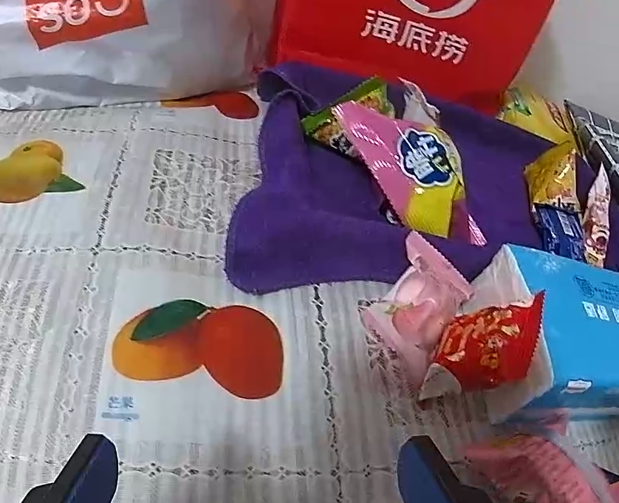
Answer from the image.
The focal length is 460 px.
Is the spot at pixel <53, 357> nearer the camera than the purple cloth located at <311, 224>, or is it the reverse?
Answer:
That would be the spot at pixel <53, 357>.
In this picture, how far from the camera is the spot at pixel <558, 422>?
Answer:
Close to 22.0 centimetres.
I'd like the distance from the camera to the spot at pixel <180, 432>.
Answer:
The spot at pixel <180, 432> sits about 17.7 centimetres away.
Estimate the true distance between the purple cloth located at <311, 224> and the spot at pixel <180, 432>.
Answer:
About 12.2 centimetres apart.
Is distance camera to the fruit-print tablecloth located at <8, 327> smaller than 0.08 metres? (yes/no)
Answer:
No
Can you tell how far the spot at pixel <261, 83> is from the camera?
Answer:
36.8 centimetres, roughly.
